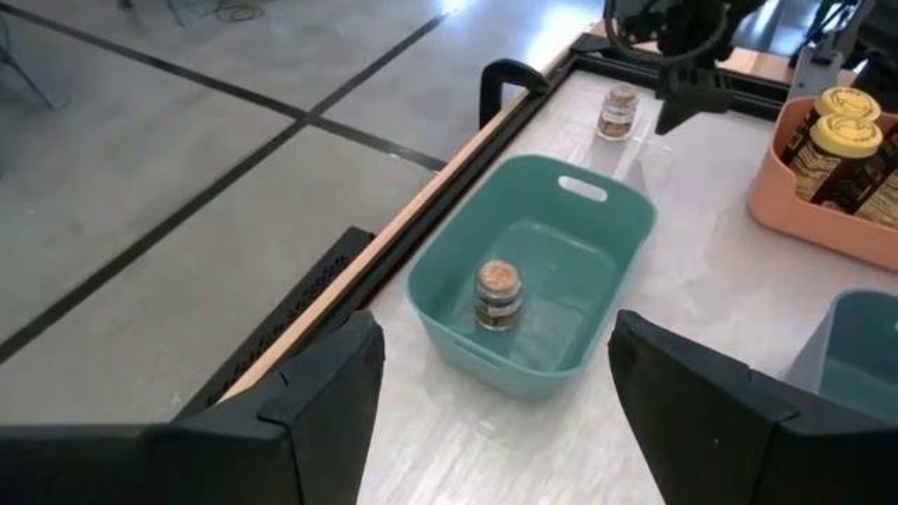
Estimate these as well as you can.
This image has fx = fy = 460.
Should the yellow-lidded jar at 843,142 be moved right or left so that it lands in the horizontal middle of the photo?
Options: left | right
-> left
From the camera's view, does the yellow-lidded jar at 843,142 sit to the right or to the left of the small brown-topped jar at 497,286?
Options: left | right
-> right
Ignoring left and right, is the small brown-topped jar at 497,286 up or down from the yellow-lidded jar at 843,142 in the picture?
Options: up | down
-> down
